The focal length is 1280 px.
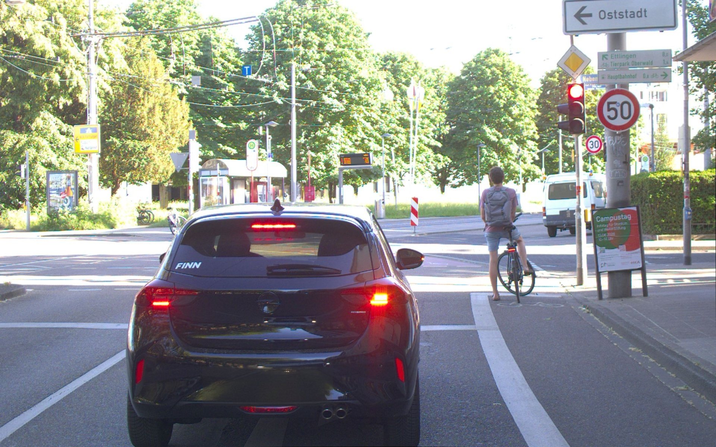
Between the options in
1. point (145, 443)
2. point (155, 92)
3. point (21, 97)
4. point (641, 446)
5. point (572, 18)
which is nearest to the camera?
point (145, 443)

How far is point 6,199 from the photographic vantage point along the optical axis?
200 feet

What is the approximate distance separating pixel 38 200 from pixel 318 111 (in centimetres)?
2087

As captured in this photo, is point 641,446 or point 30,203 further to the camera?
point 30,203

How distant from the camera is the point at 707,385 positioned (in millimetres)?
9721

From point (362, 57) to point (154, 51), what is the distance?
16.2m

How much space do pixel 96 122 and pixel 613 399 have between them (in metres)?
48.2

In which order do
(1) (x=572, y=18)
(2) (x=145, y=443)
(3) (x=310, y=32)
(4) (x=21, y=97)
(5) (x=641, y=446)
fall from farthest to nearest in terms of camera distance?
1. (3) (x=310, y=32)
2. (4) (x=21, y=97)
3. (1) (x=572, y=18)
4. (5) (x=641, y=446)
5. (2) (x=145, y=443)

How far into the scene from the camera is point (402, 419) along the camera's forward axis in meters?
7.00

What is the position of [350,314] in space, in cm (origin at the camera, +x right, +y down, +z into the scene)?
(-3, 53, 705)

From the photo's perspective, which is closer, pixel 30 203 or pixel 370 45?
pixel 30 203

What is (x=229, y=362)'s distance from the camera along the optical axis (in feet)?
22.6

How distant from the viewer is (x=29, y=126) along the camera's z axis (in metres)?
61.7

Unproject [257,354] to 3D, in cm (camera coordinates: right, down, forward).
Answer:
(-53, 72, 687)

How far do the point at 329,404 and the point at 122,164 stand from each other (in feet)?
193

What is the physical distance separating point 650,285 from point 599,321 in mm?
5289

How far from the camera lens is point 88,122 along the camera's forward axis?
5586 cm

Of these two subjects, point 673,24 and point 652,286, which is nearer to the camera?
point 673,24

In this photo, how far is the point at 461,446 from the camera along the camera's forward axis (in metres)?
7.83

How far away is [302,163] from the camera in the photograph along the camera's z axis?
7572cm

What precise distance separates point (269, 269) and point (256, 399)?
0.73m

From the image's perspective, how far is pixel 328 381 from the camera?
271 inches

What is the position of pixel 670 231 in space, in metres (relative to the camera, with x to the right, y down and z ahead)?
(9.03, 0.36, 36.67)
